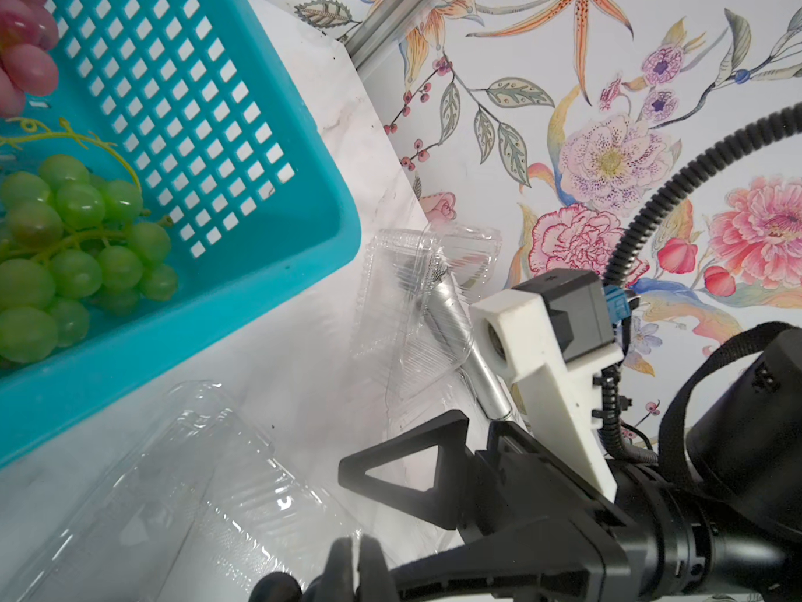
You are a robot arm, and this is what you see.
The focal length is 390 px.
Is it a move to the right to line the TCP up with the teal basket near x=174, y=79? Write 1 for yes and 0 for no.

0

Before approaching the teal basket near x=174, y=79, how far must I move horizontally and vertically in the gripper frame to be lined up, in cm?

left 9.2, then up 10.9

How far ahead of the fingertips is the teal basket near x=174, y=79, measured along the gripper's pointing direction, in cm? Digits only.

16.8

